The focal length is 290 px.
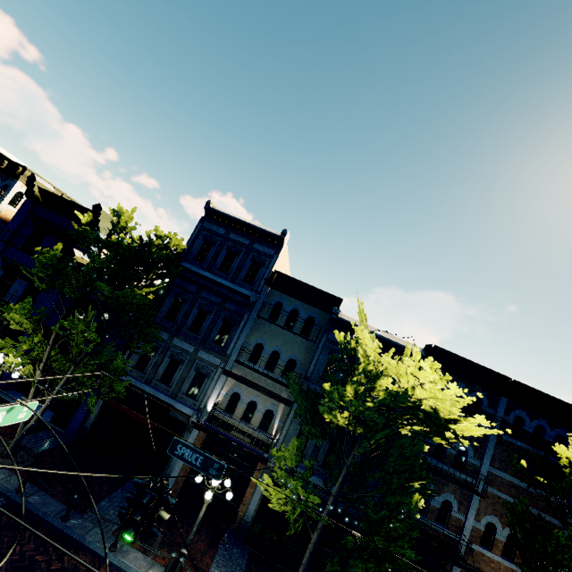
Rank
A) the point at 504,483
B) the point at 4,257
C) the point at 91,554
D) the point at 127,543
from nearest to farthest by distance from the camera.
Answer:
the point at 91,554
the point at 127,543
the point at 504,483
the point at 4,257

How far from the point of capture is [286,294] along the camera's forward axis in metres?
16.1

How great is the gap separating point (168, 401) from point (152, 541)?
544cm

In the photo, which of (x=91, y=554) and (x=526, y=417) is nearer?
(x=91, y=554)

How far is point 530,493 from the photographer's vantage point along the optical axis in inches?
525

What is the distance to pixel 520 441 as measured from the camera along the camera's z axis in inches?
546

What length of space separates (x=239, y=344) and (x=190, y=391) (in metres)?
3.50

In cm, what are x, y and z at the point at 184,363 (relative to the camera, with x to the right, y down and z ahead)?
(-549, 418, 1547)

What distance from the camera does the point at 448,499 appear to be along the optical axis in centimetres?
1341

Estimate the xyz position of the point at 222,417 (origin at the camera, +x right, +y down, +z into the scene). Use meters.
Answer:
(-3.26, 6.82, 14.79)

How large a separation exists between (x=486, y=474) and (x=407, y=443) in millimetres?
6292

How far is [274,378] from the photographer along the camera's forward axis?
1481 centimetres

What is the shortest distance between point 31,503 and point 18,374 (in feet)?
15.6

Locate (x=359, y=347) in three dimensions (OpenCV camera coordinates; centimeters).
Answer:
(237, 197, 921)

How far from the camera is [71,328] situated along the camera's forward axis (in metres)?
11.3

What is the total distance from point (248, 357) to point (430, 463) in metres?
9.70

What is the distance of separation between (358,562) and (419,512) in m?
7.26

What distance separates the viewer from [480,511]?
13.3 metres

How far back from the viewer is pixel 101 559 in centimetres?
933

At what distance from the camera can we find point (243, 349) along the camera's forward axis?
1507cm

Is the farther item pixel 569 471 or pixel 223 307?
pixel 223 307

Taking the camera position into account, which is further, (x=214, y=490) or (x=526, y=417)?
(x=526, y=417)

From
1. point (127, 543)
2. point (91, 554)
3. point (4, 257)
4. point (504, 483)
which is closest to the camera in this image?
point (91, 554)
